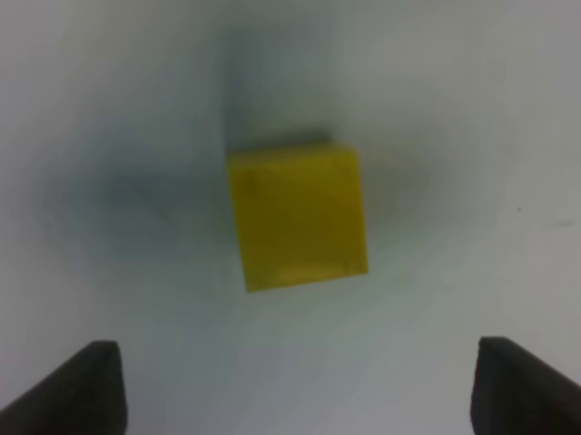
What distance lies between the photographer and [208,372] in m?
0.175

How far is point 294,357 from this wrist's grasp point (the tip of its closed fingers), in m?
0.056

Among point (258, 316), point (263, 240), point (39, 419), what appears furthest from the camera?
point (258, 316)

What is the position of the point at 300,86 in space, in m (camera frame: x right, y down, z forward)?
(0.001, -0.039, 0.161)

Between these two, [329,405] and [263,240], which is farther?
[329,405]

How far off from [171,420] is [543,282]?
12.9 cm

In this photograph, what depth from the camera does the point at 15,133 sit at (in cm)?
15.5

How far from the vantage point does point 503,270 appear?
18.1 cm

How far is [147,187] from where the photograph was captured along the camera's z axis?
6.36 inches

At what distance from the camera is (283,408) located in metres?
0.181

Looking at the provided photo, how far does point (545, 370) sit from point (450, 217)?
7.7 centimetres

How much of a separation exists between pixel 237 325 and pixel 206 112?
6.6 centimetres

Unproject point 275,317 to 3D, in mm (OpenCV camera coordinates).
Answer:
(-6, 31, 175)

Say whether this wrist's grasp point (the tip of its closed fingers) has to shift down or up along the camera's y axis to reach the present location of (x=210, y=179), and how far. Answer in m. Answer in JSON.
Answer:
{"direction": "up", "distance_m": 0.042}

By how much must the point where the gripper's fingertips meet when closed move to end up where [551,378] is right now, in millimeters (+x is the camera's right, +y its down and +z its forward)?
(43, -2, -24)

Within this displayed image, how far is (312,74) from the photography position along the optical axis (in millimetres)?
161

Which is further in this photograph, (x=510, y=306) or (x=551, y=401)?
(x=510, y=306)

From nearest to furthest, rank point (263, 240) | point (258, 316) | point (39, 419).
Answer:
point (39, 419) → point (263, 240) → point (258, 316)

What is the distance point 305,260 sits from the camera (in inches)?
6.12

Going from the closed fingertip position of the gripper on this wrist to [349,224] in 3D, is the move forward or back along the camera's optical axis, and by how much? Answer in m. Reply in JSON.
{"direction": "forward", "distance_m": 0.032}

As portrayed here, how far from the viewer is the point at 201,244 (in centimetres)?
16.7

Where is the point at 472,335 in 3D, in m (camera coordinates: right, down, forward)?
(0.059, 0.038, 0.185)

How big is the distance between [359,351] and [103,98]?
0.362 feet

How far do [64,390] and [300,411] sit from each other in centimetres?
10.2

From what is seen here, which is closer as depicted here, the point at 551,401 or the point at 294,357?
the point at 551,401

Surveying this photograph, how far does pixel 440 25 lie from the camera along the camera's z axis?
0.533ft

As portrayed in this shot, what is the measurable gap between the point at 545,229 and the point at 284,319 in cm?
9.0
